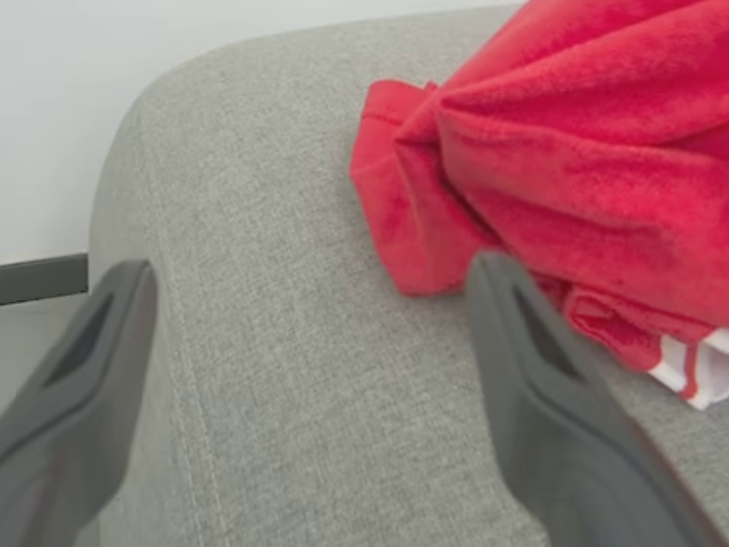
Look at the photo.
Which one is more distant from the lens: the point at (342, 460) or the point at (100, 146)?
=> The point at (100, 146)
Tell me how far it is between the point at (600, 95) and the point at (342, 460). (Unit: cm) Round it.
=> ~11 centimeters
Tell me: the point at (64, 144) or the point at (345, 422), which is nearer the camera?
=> The point at (345, 422)
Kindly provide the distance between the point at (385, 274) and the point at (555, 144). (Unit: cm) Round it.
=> ~9 centimeters
